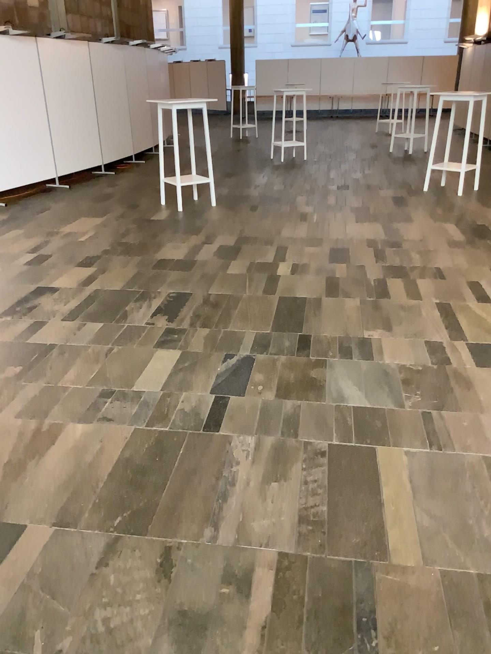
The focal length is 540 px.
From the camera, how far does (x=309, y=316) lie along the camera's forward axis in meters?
3.50

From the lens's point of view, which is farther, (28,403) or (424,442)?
(28,403)

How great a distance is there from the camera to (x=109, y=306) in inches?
146

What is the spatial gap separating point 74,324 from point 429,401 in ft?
7.14

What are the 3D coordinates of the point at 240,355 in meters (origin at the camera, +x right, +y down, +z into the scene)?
(-0.02, 0.20, 3.04)

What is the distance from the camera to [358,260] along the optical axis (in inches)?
177

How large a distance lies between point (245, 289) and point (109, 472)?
2062 millimetres

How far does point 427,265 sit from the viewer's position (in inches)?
171

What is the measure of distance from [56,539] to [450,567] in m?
1.30

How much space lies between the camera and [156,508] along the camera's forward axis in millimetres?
1973

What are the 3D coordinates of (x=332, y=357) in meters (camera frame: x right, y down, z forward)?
(0.49, 0.21, 3.00)

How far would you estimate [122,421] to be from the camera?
2.48 m

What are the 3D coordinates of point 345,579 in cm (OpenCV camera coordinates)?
(31, 80, 168)

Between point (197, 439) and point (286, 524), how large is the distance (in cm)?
61

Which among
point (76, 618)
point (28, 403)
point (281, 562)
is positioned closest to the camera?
point (76, 618)

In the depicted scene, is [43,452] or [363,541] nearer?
[363,541]

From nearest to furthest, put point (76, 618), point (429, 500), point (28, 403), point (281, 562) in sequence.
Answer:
point (76, 618)
point (281, 562)
point (429, 500)
point (28, 403)

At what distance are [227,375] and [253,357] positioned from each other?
237mm

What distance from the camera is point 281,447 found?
2291 mm

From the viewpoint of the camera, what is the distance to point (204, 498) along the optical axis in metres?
2.02

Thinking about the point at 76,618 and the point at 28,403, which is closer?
the point at 76,618

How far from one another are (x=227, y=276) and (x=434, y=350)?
1.74 meters

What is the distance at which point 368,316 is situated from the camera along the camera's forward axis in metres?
3.49
